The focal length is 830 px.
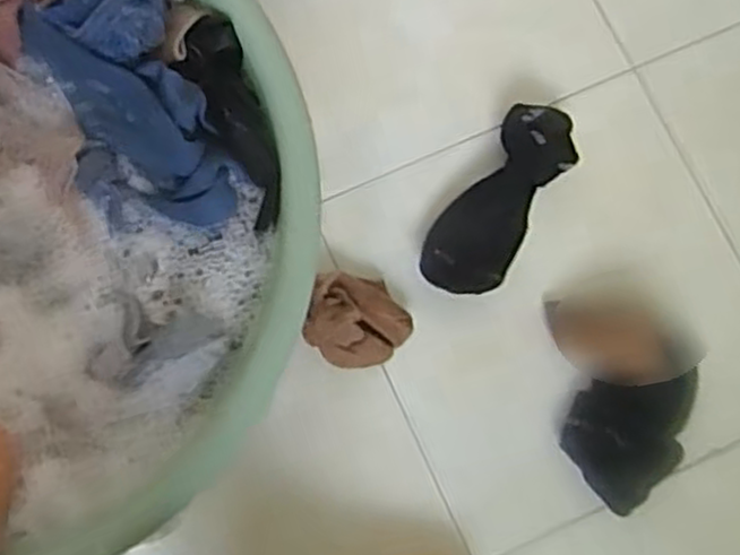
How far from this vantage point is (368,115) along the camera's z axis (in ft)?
2.283

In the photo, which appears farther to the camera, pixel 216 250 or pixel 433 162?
pixel 433 162

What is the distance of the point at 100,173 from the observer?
1.527ft

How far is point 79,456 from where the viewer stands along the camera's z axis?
469 mm

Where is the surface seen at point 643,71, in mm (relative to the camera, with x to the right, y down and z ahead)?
(228, -177, 739)

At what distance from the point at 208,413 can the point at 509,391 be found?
284 millimetres

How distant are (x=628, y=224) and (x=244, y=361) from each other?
38.0 cm

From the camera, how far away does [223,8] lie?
490mm

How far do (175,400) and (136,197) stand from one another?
123 millimetres

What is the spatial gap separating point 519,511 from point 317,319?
0.694 ft

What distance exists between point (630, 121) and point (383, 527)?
39.1 centimetres

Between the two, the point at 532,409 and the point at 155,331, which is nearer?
the point at 155,331

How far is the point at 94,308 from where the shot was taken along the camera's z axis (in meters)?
0.473

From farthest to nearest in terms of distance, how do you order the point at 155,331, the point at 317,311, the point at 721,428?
the point at 721,428 → the point at 317,311 → the point at 155,331

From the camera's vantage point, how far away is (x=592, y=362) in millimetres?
687

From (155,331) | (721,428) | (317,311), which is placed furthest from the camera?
(721,428)

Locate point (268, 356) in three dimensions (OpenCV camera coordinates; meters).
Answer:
(-0.060, 0.045, 0.480)

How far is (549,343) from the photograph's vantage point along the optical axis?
0.684 m

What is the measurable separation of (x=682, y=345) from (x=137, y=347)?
0.440 metres

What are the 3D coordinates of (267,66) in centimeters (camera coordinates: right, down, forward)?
(-6.3, -13.1, 49.9)

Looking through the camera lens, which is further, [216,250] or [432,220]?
[432,220]

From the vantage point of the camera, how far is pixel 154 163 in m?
0.469

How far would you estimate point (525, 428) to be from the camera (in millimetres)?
673
